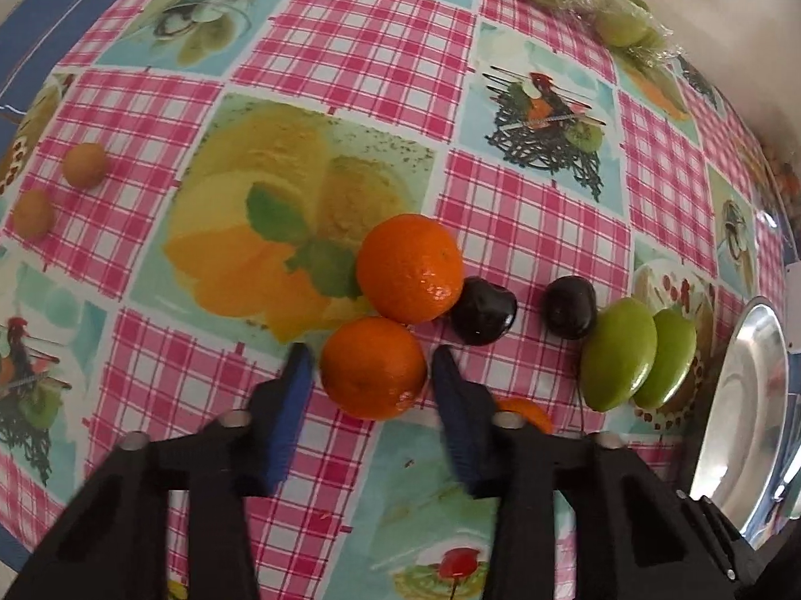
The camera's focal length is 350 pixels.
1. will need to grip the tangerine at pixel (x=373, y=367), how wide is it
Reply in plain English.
Something like 1.4 inches.
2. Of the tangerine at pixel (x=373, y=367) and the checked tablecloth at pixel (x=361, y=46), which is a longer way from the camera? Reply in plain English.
the checked tablecloth
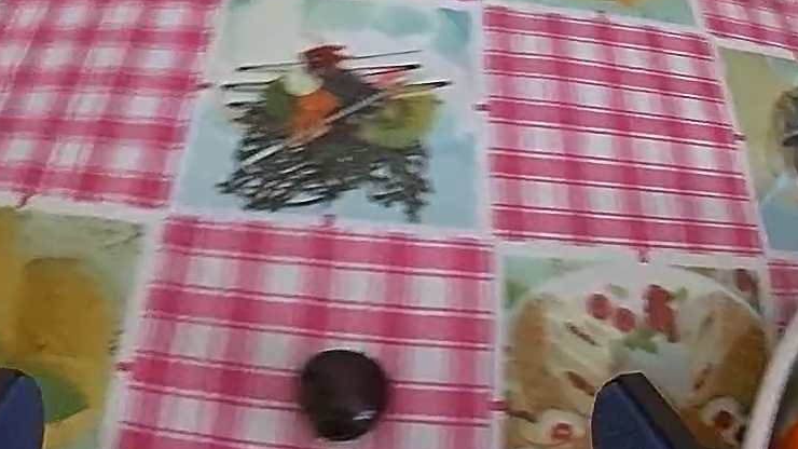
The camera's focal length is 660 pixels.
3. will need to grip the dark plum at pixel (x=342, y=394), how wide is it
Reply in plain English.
Something like 1.1 inches.
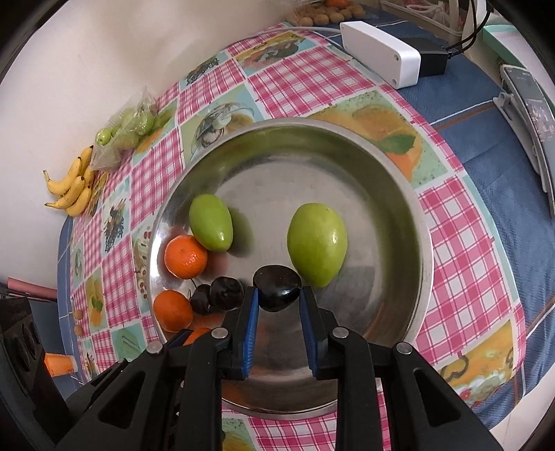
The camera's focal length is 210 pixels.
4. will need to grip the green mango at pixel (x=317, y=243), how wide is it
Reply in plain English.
Something like 1.6 inches.
